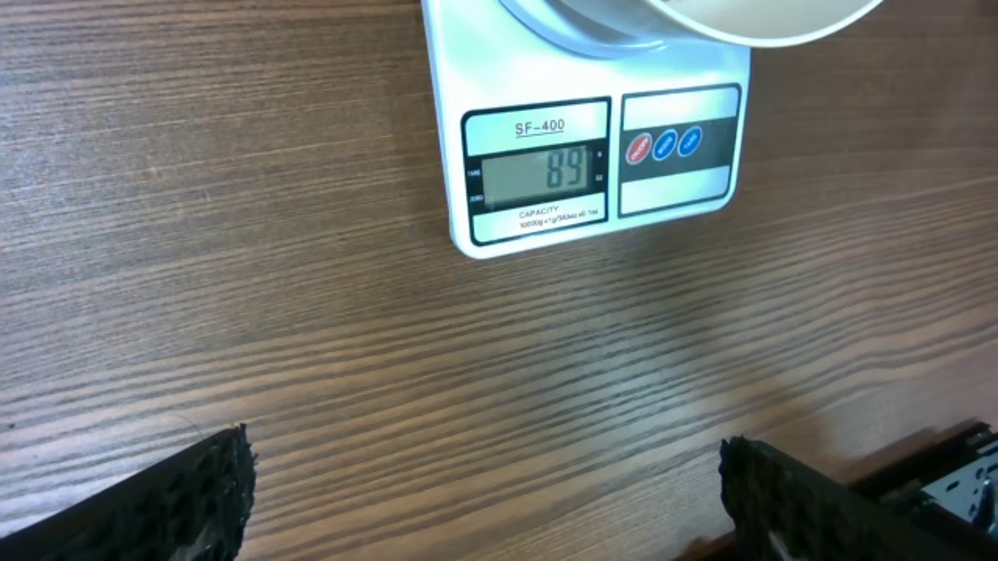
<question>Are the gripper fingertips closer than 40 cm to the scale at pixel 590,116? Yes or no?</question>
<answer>yes</answer>
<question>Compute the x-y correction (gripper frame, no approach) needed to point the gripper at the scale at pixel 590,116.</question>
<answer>right: 3.9 cm and up: 4.1 cm</answer>
